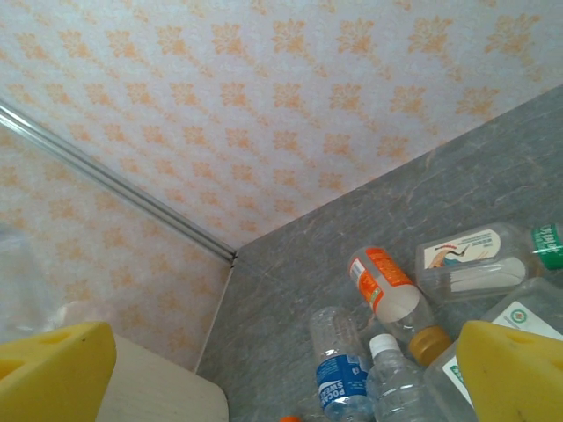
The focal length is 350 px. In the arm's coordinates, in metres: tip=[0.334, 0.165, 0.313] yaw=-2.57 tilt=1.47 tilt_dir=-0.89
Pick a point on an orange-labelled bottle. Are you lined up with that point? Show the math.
Orange-labelled bottle: pixel (383, 280)
Where the gripper would land, going straight down: below the image
Offset right in the image ≈ -0.079 m
Offset up in the image ≈ 0.227 m
Image right, in the arm's axes = (cos(yaw), sin(yaw)) = (cos(-2.57), sin(-2.57)) = (-0.841, -0.541)
Image up, in the arm's axes = (-sin(yaw), cos(yaw)) = (0.541, -0.841)
Move = offset right * image right + offset up * image up = -0.079 * (-0.841, -0.541) + 0.227 * (0.541, -0.841) = (0.189, -0.148) m
Target = tip + move = (0.334, 0.165) + (0.189, -0.148) = (0.523, 0.017) m
Distance to move = sqrt(0.189^2 + (-0.148)^2) = 0.240 m
Lined up (within 0.02 m)? 0.240 >= 0.02, so no
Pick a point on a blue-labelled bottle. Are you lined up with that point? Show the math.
Blue-labelled bottle: pixel (338, 373)
Where the gripper would land, going straight down: below the image
Offset right in the image ≈ -0.162 m
Offset up in the image ≈ 0.149 m
Image right, in the arm's axes = (cos(yaw), sin(yaw)) = (cos(-2.57), sin(-2.57)) = (-0.841, -0.541)
Image up, in the arm's axes = (-sin(yaw), cos(yaw)) = (0.541, -0.841)
Move = offset right * image right + offset up * image up = -0.162 * (-0.841, -0.541) + 0.149 * (0.541, -0.841) = (0.217, -0.038) m
Target = tip + move = (0.334, 0.165) + (0.217, -0.038) = (0.551, 0.127) m
Distance to move = sqrt(0.217^2 + (-0.038)^2) = 0.220 m
Lined up (within 0.02 m)? 0.220 >= 0.02, so no
